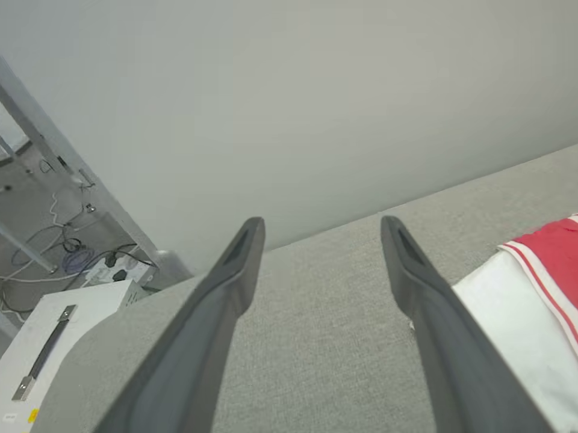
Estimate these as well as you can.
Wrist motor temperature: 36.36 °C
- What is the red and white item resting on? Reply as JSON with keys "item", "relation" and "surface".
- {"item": "red and white cloth", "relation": "on", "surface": "grey table"}
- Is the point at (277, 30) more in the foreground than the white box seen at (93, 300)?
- Yes
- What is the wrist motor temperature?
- 36.36 °C
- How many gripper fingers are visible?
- two
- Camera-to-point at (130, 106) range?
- About 439 millimetres
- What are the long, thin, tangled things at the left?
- cables
